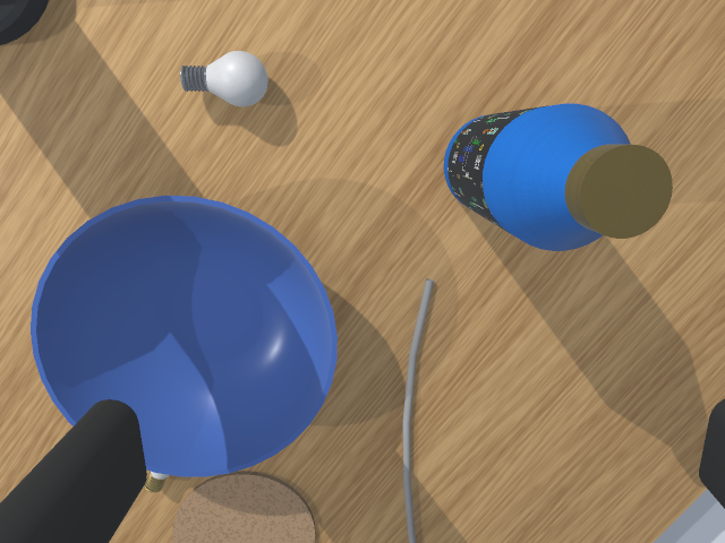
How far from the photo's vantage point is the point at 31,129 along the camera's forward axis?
324mm

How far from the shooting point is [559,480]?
391 mm

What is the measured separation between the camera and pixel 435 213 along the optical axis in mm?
341

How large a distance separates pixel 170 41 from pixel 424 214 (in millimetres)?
180

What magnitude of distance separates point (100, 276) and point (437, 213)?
0.677 feet

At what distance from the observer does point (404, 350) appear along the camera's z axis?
36.3 centimetres

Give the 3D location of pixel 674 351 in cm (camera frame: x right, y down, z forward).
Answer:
(21.7, 5.5, 36.8)

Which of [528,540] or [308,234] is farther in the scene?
[528,540]

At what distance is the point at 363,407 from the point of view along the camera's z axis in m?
0.373

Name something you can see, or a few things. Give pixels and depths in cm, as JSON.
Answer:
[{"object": "bulb", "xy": [229, 78], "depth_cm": 29.1}, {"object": "bowl", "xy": [187, 332], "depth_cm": 35.2}, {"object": "bottle", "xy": [557, 175], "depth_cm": 18.9}, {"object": "coaster", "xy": [244, 511], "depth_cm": 38.7}]

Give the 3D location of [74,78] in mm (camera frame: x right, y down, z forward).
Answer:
(-166, -112, 317)

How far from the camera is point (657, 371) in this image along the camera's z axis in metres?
0.372

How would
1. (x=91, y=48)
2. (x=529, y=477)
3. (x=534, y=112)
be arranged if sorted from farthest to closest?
(x=529, y=477) → (x=91, y=48) → (x=534, y=112)

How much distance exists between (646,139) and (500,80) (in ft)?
0.330

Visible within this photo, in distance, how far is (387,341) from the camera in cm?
36.1

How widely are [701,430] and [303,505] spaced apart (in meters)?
0.293

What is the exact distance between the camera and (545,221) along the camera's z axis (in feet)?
0.666

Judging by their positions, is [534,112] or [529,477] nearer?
[534,112]
